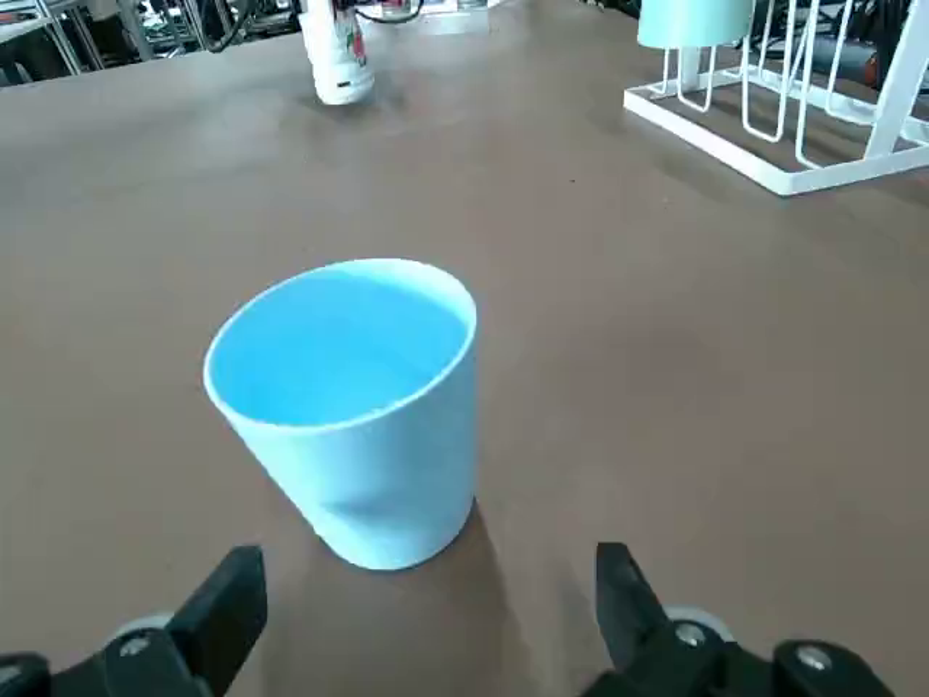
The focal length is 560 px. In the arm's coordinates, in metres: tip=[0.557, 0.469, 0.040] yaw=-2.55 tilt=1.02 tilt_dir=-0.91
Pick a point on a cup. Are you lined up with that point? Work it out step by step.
Cup: at (340, 373)
Going straight down, the gripper lands at: (453, 613)
Gap right in the picture ~ -0.034 m
Gap up in the picture ~ 0.062 m
Picture right, in the arm's axes = (cos(yaw), sin(yaw)) = (cos(-2.55), sin(-2.55)) = (-0.830, -0.558)
Picture up, in the arm's axes = (-sin(yaw), cos(yaw)) = (0.558, -0.830)
Move = gap right * picture right + gap up * picture up = -0.034 * (-0.830, -0.558) + 0.062 * (0.558, -0.830) = (0.063, -0.032) m
New position = tip + move = (0.557, 0.469) + (0.063, -0.032) = (0.620, 0.437) m
Distance to move = sqrt(0.063**2 + (-0.032)**2) = 0.071 m
Lined up (within 0.02 m)? 0.071 >= 0.02, so no
